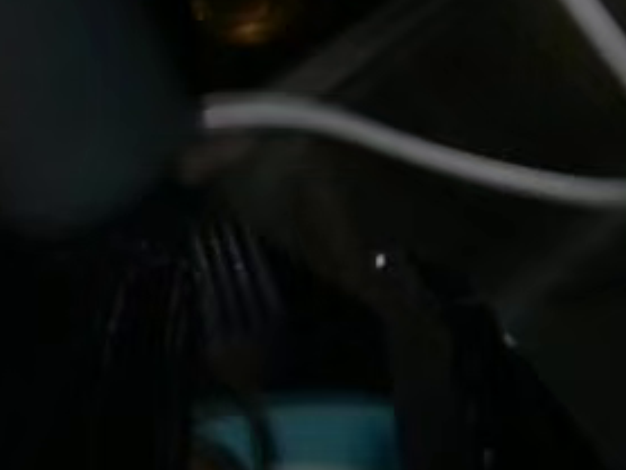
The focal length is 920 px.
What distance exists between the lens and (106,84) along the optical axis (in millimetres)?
383

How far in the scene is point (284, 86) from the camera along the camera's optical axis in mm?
457

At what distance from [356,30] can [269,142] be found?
79mm

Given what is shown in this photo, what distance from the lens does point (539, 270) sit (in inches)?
21.92

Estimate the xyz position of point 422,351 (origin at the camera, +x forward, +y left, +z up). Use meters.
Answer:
(0.091, -0.010, -0.011)

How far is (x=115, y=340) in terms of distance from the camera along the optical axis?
3.53 inches

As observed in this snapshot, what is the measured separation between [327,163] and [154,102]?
9.9cm

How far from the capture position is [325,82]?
1.515ft

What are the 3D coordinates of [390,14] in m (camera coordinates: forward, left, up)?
(0.480, -0.040, 0.115)

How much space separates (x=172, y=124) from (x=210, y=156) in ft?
0.104

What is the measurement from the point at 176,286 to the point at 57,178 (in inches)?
12.48

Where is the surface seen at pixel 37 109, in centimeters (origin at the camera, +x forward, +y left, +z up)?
(37.9, 11.6, 5.3)

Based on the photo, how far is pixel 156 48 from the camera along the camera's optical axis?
398 millimetres

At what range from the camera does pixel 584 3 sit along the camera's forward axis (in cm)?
36.3

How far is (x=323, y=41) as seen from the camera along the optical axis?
1.547ft

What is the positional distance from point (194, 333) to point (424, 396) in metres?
0.025

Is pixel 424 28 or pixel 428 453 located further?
pixel 424 28

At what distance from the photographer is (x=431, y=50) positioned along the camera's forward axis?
1.593 feet

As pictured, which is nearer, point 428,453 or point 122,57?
point 428,453

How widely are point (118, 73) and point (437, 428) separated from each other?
1.067 feet
